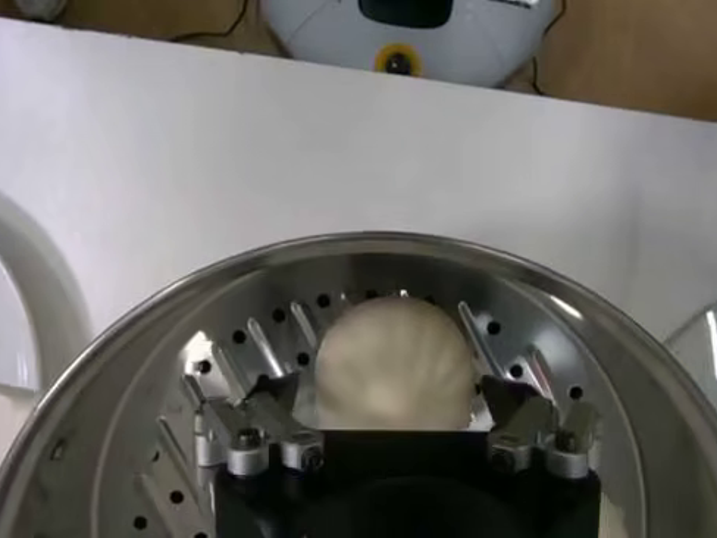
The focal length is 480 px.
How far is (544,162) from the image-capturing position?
1.272ft

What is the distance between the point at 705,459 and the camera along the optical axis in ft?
0.582

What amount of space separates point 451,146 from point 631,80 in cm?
100.0

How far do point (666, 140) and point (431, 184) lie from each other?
7.79 inches

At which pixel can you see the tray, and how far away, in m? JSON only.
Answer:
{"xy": [112, 438], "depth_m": 0.229}

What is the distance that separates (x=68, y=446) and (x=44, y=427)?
4.7cm

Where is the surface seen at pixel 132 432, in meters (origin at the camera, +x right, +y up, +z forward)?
(-0.111, -0.081, 0.237)

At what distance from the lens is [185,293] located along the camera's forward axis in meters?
0.173

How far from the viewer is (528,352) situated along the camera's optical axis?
24.4cm

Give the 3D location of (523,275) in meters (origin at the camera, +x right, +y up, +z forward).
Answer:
(0.059, -0.002, 0.172)

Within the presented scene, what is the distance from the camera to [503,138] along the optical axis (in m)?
0.387

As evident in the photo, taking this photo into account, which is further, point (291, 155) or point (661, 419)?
point (291, 155)

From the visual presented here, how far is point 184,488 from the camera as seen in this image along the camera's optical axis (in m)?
0.247

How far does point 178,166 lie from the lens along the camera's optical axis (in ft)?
1.260

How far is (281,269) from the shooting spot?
239 mm

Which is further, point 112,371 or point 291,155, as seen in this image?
point 291,155

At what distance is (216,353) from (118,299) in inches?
7.39
